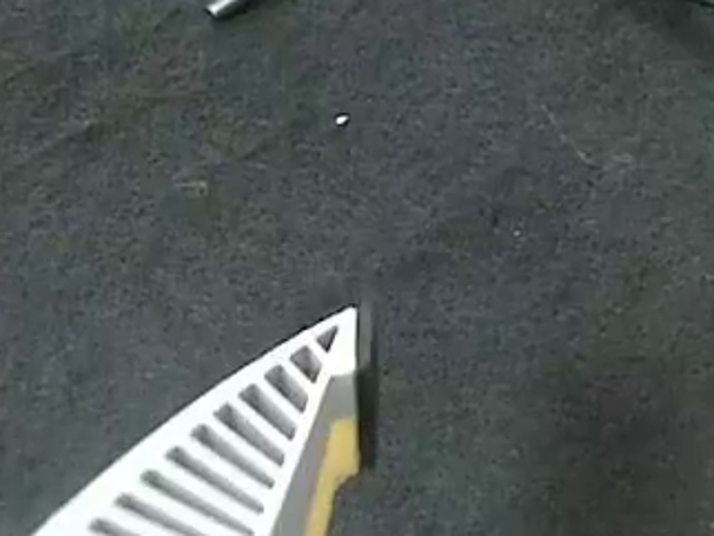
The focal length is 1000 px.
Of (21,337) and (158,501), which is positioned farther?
(21,337)

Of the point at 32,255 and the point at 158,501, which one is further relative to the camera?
the point at 32,255

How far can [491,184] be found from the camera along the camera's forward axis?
0.146 meters

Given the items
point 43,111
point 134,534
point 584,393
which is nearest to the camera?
point 134,534

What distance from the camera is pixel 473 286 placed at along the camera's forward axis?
0.468ft

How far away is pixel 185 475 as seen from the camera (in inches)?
3.90

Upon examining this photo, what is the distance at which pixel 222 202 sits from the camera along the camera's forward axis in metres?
0.157

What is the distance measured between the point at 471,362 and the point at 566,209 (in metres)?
0.026

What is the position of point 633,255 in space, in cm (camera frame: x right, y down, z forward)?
(3.9, -0.2, 13.8)

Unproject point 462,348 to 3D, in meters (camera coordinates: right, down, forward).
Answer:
(0.015, 0.011, 0.141)

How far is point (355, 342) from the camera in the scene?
120mm

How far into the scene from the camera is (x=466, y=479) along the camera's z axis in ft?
0.445

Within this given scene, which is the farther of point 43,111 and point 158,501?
point 43,111

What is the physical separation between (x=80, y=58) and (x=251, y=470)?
3.80 inches

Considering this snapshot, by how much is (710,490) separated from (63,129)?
114mm

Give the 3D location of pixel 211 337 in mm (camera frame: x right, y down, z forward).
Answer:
(-21, 10, 151)

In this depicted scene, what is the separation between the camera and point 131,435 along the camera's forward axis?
15.0 cm

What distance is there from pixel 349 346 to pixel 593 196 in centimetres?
4.6

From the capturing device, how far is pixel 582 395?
135 millimetres

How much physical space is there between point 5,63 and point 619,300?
11.0 centimetres

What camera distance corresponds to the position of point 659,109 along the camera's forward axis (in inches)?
5.63

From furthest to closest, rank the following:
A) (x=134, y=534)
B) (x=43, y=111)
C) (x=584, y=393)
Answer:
(x=43, y=111) > (x=584, y=393) > (x=134, y=534)

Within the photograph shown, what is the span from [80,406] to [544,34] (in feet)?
0.292
